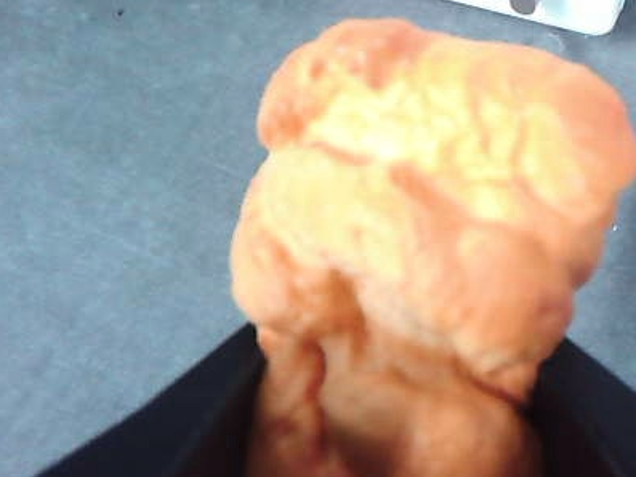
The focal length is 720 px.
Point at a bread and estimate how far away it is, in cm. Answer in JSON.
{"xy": [420, 252], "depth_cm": 8.3}
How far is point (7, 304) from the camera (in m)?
0.347
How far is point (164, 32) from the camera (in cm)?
39.2
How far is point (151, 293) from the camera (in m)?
0.336
